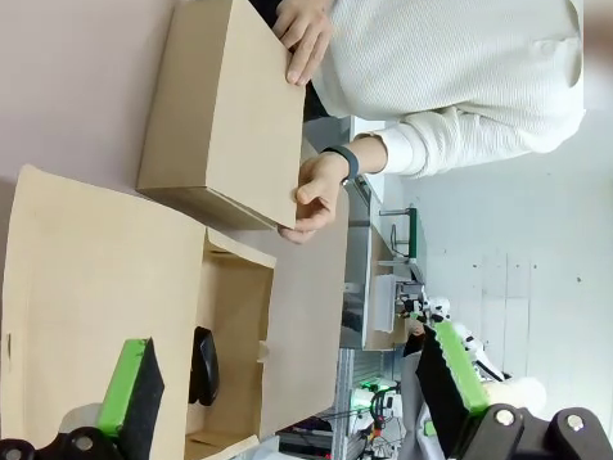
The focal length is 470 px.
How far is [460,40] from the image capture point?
701 mm

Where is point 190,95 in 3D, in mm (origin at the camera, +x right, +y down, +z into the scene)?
(-117, -138, 454)

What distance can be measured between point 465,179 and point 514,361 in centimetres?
147.6

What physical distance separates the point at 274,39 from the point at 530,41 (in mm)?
430

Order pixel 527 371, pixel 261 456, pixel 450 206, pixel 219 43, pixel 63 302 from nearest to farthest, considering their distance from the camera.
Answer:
pixel 63 302, pixel 219 43, pixel 261 456, pixel 527 371, pixel 450 206

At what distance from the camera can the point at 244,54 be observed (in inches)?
19.38

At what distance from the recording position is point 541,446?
0.319 ft

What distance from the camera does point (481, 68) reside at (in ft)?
2.342

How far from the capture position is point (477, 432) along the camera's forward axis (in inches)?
3.81

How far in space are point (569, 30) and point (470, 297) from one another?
290.0cm

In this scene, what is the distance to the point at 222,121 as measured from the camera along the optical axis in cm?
45.1

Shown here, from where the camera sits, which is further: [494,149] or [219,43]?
[494,149]

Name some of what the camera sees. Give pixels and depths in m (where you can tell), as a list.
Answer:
- box (239, 320): 0.604 m
- stapler (203, 364)

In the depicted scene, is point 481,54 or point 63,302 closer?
point 63,302

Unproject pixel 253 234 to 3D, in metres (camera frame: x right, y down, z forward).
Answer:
(-0.083, 0.007, 0.736)

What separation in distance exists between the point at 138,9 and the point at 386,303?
6.930ft

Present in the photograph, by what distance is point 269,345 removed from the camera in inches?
31.35

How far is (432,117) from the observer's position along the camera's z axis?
774 millimetres
